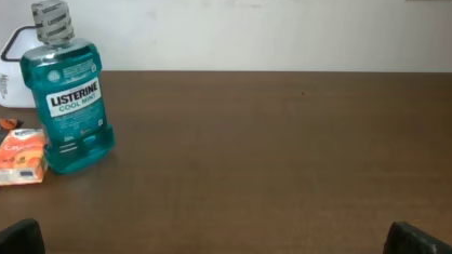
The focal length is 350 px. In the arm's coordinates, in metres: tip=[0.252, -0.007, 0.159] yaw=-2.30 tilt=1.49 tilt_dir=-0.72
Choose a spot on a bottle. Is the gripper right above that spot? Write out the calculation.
Bottle: at (60, 66)
Spot straight below the gripper: below the picture
Offset right in the picture ≈ -0.147 m
Offset up in the picture ≈ 0.241 m
Picture right, in the arm's axes = (cos(yaw), sin(yaw)) = (cos(-2.30), sin(-2.30)) = (-0.666, -0.746)
Picture up, in the arm's axes = (-sin(yaw), cos(yaw)) = (0.746, -0.666)
Move = offset right * picture right + offset up * picture up = -0.147 * (-0.666, -0.746) + 0.241 * (0.746, -0.666) = (0.278, -0.051) m
Goal = tip + move = (0.252, -0.007) + (0.278, -0.051) = (0.530, -0.058) m
Distance to move = sqrt(0.278^2 + (-0.051)^2) = 0.283 m
Lined up (within 0.02 m)? 0.283 >= 0.02, so no
